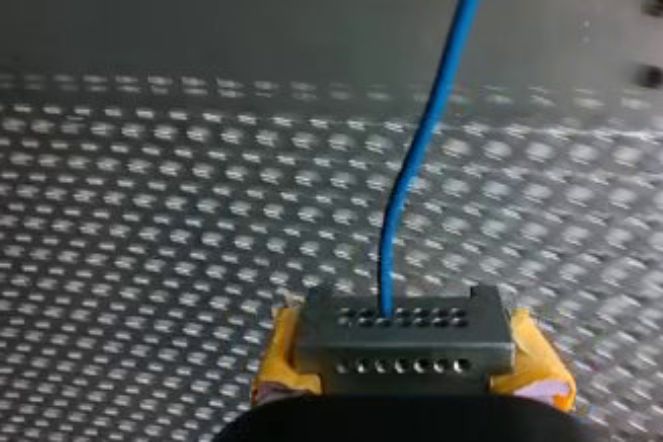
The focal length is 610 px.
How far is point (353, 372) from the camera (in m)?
0.12
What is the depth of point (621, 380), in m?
0.32
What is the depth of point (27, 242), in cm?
38.4
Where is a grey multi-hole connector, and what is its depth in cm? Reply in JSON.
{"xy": [428, 351], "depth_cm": 11.2}
